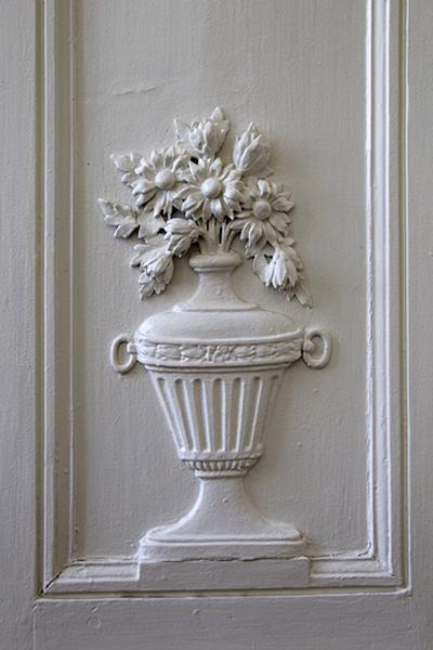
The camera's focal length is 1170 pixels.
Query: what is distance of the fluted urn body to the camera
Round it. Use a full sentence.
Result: The distance between the camera and the fluted urn body comes out to 0.72m.
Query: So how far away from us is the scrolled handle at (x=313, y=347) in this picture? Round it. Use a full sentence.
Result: The camera depth at the scrolled handle at (x=313, y=347) is 0.72m.
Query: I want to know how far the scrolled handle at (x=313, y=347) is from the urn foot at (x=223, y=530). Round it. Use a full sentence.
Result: The actual distance between the scrolled handle at (x=313, y=347) and the urn foot at (x=223, y=530) is close to 0.13m.
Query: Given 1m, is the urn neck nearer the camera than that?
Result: yes
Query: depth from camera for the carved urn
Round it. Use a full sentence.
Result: The camera sees the carved urn at a depth of 0.71m.
